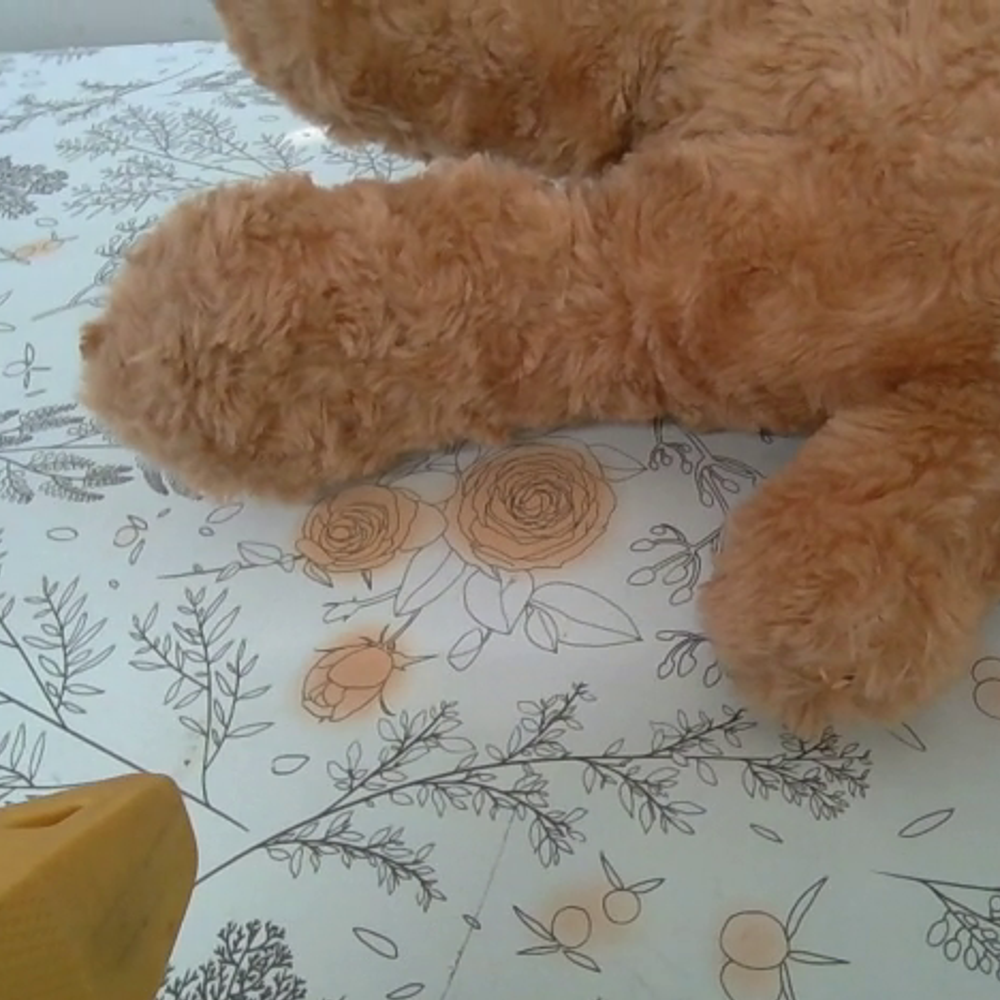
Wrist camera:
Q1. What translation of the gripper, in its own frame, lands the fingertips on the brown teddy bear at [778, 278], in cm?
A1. 3.1 cm to the right / 4.1 cm up / 9.5 cm forward.

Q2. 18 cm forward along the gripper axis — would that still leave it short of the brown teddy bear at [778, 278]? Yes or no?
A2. No.

